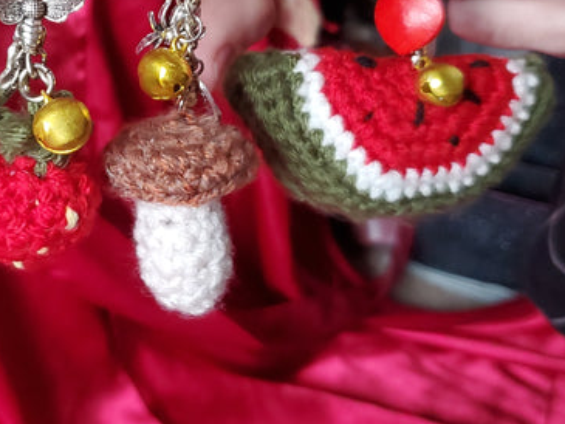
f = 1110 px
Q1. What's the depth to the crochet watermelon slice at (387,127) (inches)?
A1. 8.1 inches.

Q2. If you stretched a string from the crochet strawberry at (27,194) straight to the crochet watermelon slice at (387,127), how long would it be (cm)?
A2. 6.8 centimetres.

